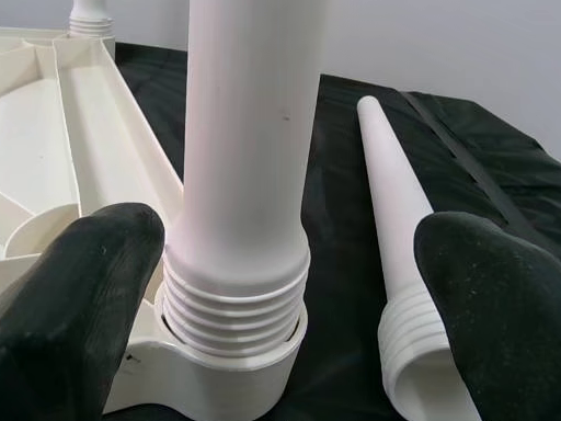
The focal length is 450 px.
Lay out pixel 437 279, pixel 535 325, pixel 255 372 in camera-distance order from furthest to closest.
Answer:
1. pixel 255 372
2. pixel 437 279
3. pixel 535 325

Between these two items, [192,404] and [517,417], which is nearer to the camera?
[517,417]

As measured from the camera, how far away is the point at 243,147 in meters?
0.111

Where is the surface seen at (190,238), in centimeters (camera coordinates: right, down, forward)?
(-2.7, 0.8, 13.3)

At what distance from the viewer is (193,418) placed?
163mm

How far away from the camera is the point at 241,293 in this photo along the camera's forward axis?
134 millimetres

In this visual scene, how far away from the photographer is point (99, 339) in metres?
0.066

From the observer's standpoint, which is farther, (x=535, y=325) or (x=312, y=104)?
(x=312, y=104)

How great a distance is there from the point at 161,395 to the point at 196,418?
0.050ft

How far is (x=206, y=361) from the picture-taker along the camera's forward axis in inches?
5.76

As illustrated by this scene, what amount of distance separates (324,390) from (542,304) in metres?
0.134

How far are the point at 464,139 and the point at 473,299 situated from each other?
0.493 metres

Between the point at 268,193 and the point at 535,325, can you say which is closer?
the point at 535,325

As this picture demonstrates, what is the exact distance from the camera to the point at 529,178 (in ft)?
1.441

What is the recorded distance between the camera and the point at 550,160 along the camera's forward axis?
0.485 meters

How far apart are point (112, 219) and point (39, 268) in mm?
18

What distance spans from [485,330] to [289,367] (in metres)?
0.100

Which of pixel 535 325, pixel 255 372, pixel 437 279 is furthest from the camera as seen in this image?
pixel 255 372

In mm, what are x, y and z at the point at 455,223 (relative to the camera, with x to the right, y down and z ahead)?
(34, 2, 90)

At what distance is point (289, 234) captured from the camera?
0.441 ft

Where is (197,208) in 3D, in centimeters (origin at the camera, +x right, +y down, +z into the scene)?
(-2.4, -0.1, 12.7)

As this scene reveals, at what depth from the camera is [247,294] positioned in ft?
0.441

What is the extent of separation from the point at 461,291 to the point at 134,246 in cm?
6.1
